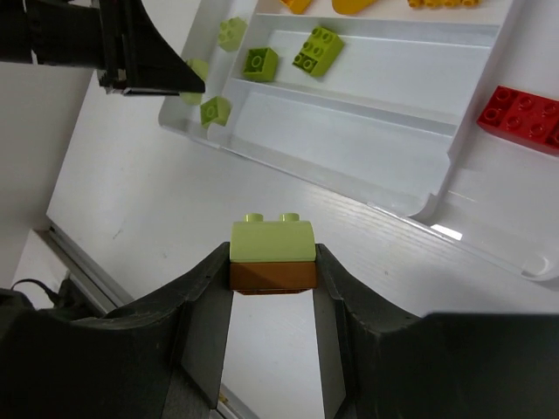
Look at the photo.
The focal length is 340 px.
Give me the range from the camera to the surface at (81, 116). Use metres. around 0.677 m
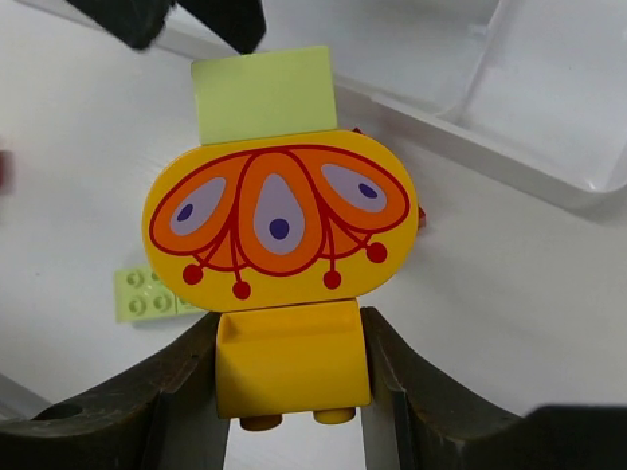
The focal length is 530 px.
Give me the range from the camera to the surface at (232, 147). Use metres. around 0.118 m
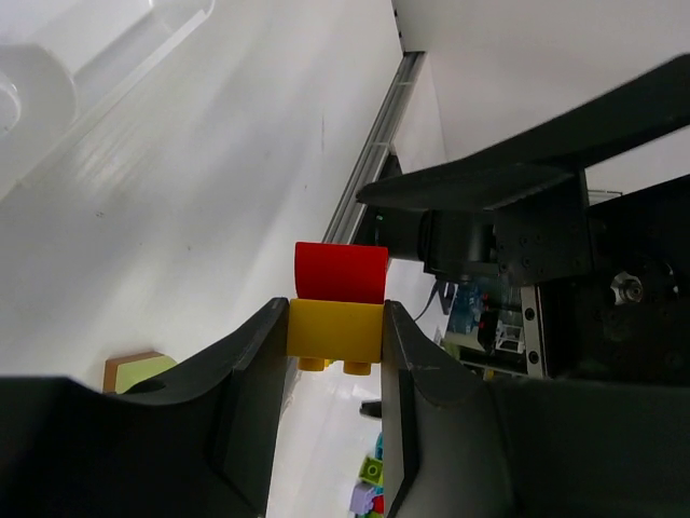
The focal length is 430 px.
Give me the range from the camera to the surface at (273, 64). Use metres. around 0.313 m
